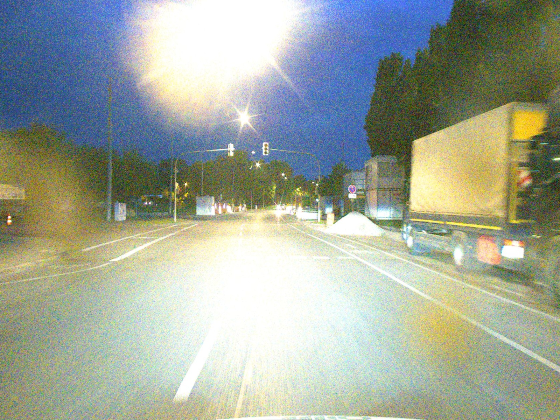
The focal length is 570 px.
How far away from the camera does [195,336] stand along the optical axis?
6790mm

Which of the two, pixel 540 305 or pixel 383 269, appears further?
pixel 383 269

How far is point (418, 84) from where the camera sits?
40029 millimetres

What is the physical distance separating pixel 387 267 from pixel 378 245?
8799 millimetres

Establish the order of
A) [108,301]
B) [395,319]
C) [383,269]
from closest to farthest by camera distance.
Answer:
[395,319] → [108,301] → [383,269]

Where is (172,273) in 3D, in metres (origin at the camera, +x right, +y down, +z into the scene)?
(-2.47, 1.38, 13.04)

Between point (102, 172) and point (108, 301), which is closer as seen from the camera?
point (108, 301)

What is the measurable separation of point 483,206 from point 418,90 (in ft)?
96.0

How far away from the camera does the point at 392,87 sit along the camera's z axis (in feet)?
193

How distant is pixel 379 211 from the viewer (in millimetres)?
49294

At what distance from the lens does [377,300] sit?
929 centimetres

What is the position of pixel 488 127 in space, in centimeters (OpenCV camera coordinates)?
(468, -175, 1253)

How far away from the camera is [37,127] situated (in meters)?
38.8

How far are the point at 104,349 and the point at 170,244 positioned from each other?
16.2m

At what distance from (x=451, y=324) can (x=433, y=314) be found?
68 cm

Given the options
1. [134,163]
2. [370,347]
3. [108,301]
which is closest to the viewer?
[370,347]

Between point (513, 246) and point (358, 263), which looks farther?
point (358, 263)

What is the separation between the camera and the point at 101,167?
48.5 metres

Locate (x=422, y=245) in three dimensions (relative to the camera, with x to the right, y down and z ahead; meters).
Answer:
(4.66, 1.10, 18.40)

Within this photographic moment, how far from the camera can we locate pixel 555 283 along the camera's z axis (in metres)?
9.05

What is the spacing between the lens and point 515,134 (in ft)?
37.0

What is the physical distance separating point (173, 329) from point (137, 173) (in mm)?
50504

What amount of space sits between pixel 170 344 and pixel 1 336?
2201mm
